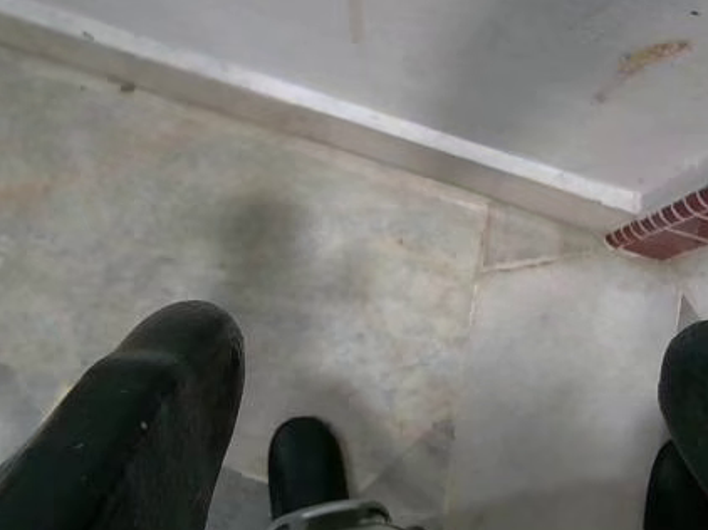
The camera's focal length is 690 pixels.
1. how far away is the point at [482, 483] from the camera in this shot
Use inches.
25.3 in.
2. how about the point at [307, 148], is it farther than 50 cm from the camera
Yes.
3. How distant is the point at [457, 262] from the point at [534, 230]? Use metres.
0.085 m.
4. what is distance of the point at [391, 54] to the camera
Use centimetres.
46.7 cm.
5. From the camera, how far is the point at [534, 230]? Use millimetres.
677 mm.
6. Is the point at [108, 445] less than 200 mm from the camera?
Yes.
